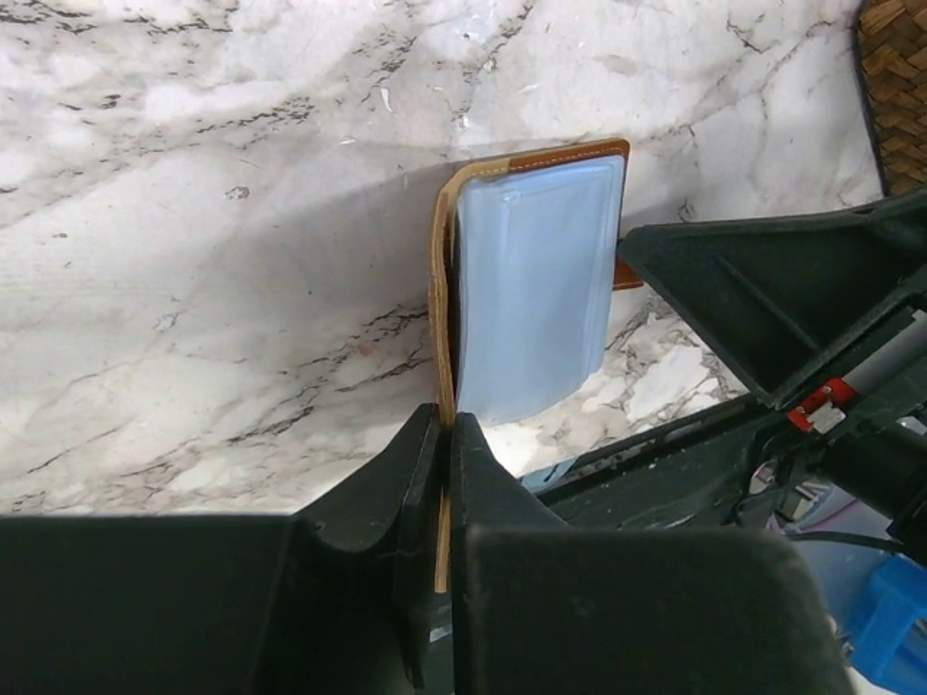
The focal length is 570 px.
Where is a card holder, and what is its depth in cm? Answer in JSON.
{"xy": [526, 274], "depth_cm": 19.0}
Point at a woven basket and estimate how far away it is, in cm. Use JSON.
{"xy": [892, 25], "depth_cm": 23.5}
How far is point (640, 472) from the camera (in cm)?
33.7
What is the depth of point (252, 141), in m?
0.155
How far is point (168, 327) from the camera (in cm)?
16.7
